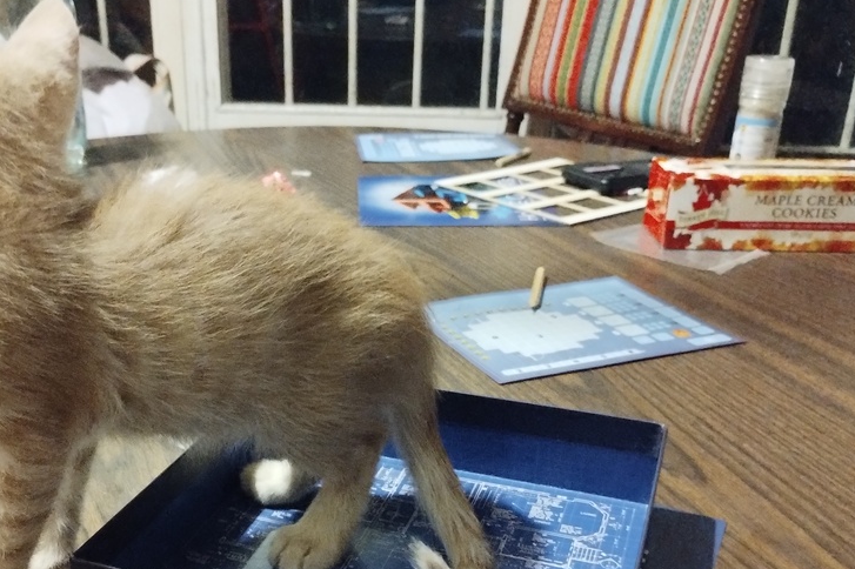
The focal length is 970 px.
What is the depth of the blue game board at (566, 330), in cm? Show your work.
Edge pixels: (430, 305), (740, 342)
Real span ~ 20.1 cm
Apparent span = sqrt((740 - 430)**2 + (342 - 305)**2) = 312 px
Depth = focal length * real span / apparent span = 970 * 20.1 / 312 = 62.5 cm
